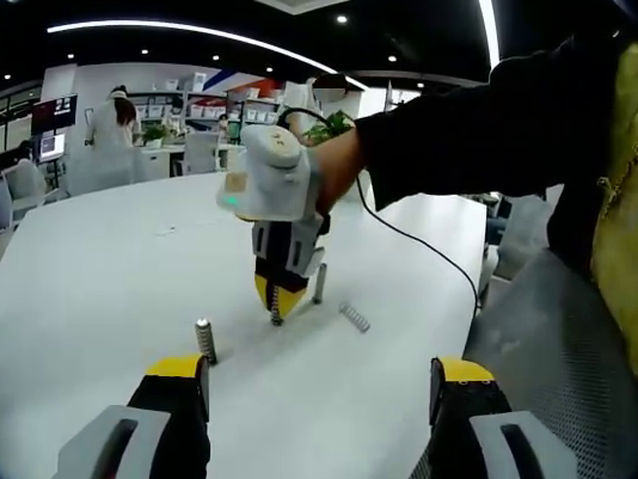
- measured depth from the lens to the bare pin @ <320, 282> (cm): 33.8
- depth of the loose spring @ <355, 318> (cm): 32.3
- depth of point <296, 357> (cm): 25.3
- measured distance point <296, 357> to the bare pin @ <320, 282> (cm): 11.4
